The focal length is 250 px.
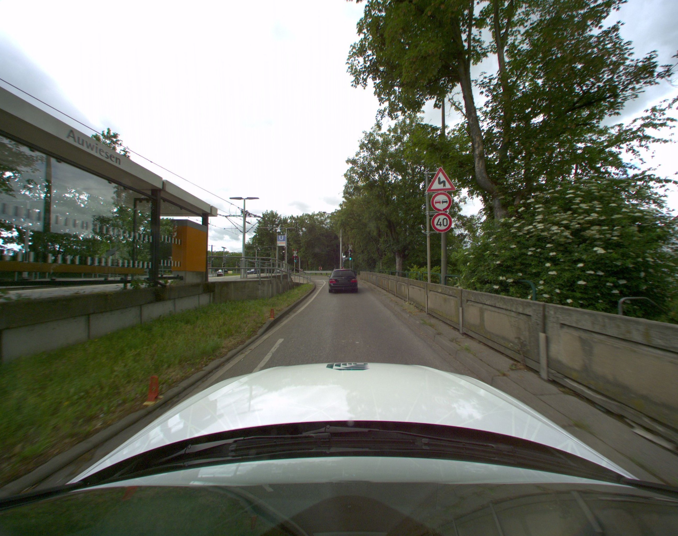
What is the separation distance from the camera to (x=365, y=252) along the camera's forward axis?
37.6 metres

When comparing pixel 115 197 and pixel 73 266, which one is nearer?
pixel 73 266

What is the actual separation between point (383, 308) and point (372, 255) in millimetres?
26622

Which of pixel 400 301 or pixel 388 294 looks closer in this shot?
pixel 400 301

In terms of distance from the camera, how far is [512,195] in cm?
828

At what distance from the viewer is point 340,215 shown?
31564mm

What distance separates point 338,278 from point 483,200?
26.6ft

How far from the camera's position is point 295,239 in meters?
49.8

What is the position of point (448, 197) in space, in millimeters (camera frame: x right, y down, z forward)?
(3087, -1996, 7478)

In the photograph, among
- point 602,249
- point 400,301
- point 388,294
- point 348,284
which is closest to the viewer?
point 602,249

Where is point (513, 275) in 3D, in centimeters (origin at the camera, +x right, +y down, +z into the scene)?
(485, 25, 723)

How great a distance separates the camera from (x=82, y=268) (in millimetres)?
4771

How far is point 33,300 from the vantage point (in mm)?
3792

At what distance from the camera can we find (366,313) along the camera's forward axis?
8.37 meters

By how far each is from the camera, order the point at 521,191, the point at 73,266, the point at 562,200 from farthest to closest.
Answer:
the point at 521,191
the point at 562,200
the point at 73,266

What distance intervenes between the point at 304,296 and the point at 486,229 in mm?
8170

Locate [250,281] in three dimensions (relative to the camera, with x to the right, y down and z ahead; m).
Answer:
(-3.70, 0.60, 10.11)

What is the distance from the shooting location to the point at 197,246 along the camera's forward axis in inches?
326

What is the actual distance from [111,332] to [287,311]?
4.41 metres

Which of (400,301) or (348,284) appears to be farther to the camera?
(348,284)

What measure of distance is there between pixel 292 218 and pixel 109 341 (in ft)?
161

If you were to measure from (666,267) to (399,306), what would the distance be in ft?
23.0

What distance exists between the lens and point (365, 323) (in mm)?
6843
